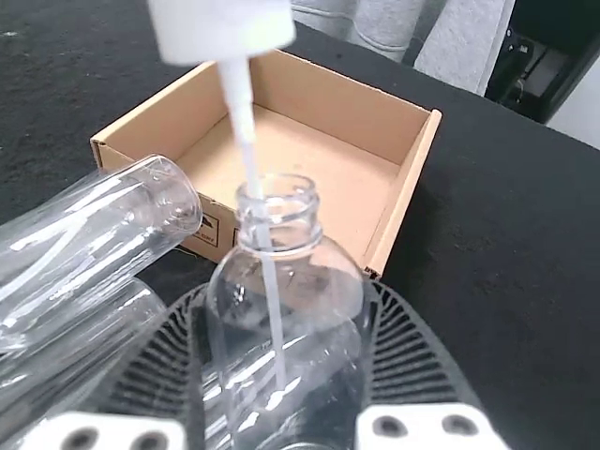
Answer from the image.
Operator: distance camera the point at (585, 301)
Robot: It's about 0.277 m away.
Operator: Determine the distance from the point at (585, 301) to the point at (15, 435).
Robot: Best guess: 0.321 m.
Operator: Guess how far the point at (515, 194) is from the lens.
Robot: Maybe 0.343 m.
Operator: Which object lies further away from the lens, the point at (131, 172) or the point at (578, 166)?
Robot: The point at (578, 166) sits farther back.
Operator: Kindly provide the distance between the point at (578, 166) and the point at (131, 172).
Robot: Estimated: 0.390 m.
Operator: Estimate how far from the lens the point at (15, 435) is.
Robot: Approximately 0.165 m.
